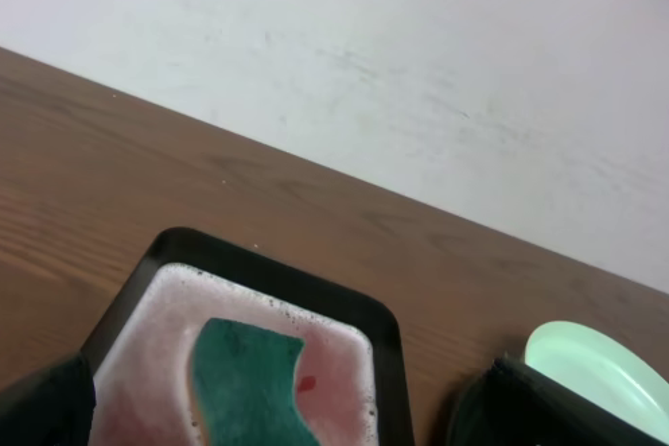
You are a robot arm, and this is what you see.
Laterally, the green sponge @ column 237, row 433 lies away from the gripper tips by 1.1in left.
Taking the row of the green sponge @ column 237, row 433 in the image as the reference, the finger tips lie above it.
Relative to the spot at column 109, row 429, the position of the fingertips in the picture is higher.
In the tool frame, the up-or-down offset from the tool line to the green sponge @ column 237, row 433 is 5.3in down.
